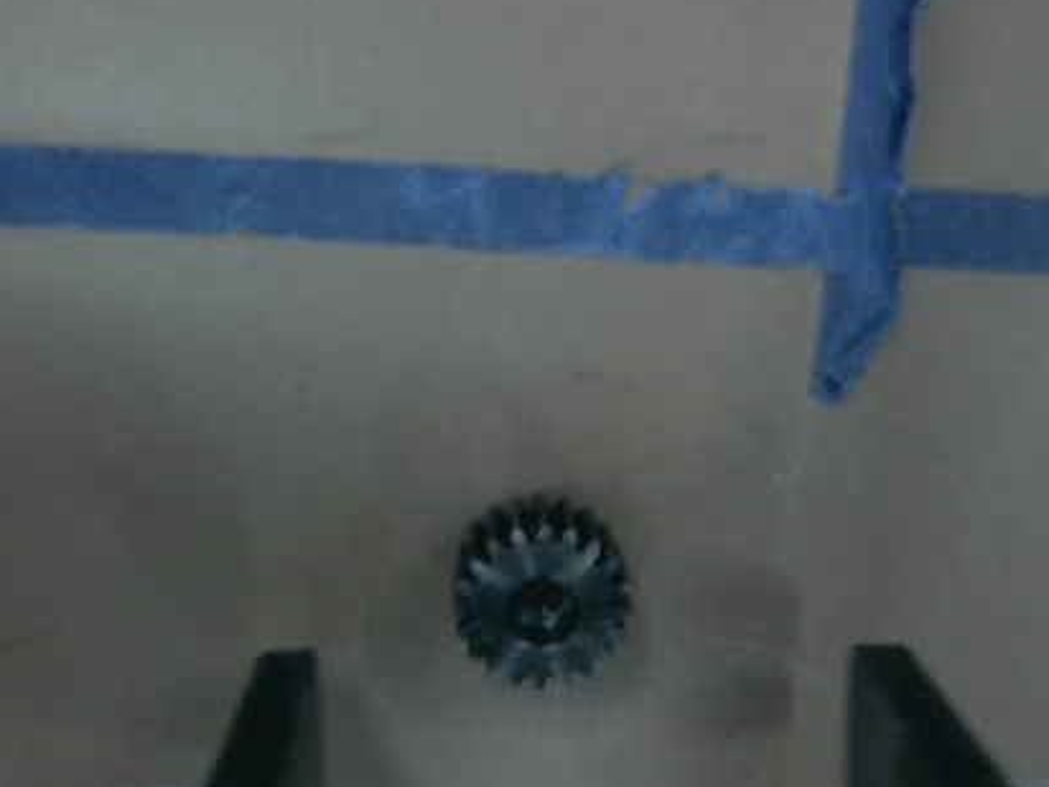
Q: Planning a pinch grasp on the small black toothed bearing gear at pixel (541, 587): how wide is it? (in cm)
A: about 2.1 cm
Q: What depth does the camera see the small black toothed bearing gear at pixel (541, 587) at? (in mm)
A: about 148 mm
